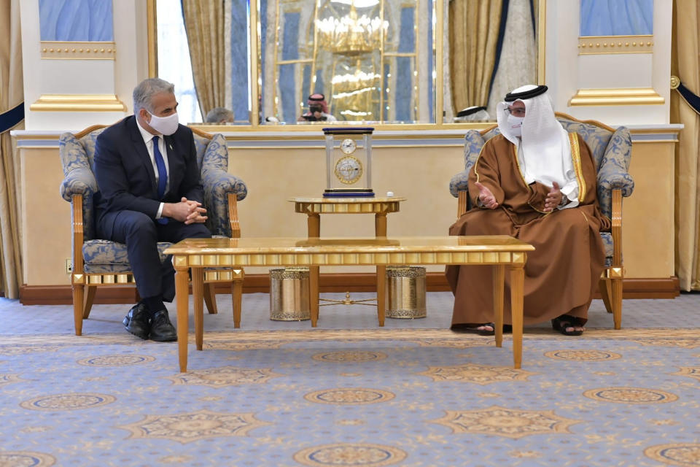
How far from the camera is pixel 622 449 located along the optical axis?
217cm

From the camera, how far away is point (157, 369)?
3201mm

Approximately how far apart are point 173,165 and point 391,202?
3.73 feet

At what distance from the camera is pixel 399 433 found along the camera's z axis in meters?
2.33

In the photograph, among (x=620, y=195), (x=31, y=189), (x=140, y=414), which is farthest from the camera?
(x=31, y=189)

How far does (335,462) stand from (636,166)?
147 inches

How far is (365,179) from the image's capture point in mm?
4699

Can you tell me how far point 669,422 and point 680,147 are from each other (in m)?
3.45

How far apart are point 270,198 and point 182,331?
2398 millimetres

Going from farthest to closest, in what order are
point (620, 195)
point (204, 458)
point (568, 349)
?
point (620, 195), point (568, 349), point (204, 458)

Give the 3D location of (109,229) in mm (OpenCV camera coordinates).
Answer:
(-1162, -19, 4059)

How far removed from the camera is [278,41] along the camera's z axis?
5.73m

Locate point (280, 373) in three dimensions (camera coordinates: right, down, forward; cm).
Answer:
(-26, 52, 309)

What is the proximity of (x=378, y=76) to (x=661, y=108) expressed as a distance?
6.03 feet

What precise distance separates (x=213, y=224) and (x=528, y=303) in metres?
1.66

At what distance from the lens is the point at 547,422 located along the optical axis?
241 centimetres

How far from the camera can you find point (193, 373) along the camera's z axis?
3.12 m

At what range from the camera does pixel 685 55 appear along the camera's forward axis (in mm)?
5398

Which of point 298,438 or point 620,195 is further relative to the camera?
point 620,195

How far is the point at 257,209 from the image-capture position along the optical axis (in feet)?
17.9

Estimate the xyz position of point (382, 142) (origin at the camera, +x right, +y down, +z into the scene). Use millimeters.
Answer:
(210, -587, 5445)

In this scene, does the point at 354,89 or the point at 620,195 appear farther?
the point at 354,89

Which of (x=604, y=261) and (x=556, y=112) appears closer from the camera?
(x=604, y=261)
